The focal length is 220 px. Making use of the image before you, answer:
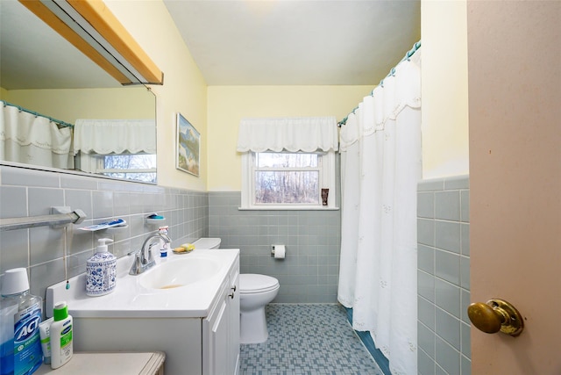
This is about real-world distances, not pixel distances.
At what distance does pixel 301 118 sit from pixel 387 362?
2.04 m

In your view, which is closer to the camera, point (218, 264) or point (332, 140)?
point (218, 264)

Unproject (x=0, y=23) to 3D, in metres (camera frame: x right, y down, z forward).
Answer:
(-0.69, -0.40, 0.54)

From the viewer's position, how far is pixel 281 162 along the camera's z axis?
7.70 ft

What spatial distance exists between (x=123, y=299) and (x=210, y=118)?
1934mm

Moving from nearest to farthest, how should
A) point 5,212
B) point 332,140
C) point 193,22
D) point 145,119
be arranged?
1. point 5,212
2. point 145,119
3. point 193,22
4. point 332,140

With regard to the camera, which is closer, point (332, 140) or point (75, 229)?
point (75, 229)

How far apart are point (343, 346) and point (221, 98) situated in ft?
8.08

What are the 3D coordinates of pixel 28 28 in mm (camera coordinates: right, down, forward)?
(-707, -445, 610)

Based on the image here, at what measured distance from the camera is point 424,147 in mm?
963

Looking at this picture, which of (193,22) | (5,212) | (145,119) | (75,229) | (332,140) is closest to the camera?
(5,212)

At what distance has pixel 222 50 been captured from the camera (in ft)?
5.78

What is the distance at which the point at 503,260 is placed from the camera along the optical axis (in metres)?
0.39

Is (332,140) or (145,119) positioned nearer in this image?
(145,119)

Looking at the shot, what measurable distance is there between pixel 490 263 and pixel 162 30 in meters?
1.83

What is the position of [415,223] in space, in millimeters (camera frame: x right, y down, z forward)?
(676, 179, 1086)

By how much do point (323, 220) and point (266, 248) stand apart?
66cm

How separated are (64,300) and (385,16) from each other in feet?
7.04

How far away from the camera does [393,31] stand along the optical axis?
158 centimetres

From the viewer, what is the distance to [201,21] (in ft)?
4.84

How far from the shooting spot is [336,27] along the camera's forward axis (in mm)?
1534

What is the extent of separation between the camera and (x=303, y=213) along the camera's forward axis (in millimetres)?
2252

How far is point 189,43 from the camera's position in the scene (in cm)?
168
